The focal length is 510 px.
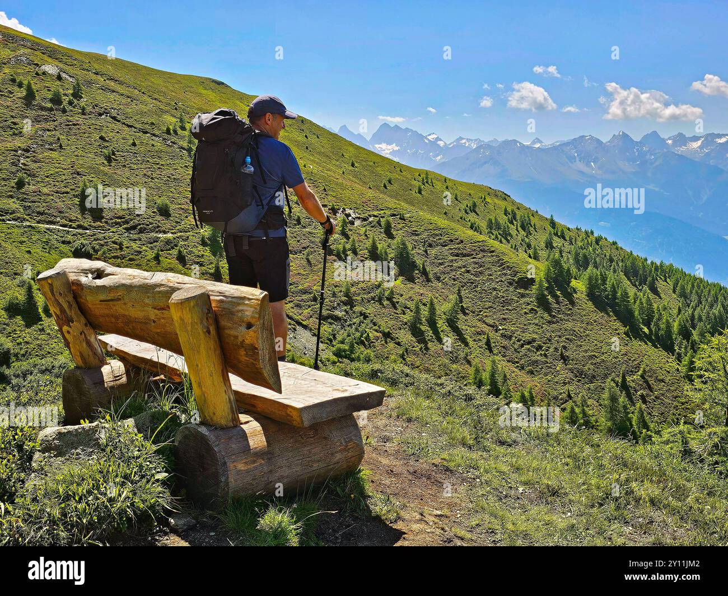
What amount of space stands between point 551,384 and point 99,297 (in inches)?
1450

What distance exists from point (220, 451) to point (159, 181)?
33968mm

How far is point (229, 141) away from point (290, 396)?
10.2 feet

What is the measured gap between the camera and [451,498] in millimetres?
6426

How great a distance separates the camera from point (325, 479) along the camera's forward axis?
5605 mm

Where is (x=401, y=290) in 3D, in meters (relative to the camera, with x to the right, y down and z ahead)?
(2.75, -0.51, 37.41)

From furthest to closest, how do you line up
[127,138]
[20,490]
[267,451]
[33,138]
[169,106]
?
[169,106] → [127,138] → [33,138] → [267,451] → [20,490]

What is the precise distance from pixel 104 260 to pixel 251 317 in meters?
22.8

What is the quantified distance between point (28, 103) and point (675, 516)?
4548 cm

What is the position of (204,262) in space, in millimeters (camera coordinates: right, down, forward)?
(-8429, -1881, 27219)

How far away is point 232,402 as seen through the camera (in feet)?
16.3

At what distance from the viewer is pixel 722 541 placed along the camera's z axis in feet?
20.0

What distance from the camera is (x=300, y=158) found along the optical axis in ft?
204

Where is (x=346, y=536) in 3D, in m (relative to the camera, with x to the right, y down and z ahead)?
(-0.17, 2.33, 5.02)

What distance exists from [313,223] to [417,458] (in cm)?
3307

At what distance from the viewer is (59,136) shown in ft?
113

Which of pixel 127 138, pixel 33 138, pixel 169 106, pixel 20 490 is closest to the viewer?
pixel 20 490

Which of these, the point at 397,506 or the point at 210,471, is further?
the point at 397,506

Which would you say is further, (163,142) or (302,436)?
(163,142)

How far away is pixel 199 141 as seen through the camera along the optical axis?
641 centimetres

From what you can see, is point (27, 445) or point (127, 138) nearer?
point (27, 445)

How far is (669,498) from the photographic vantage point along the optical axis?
7016 millimetres

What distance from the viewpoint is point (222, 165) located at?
609 centimetres
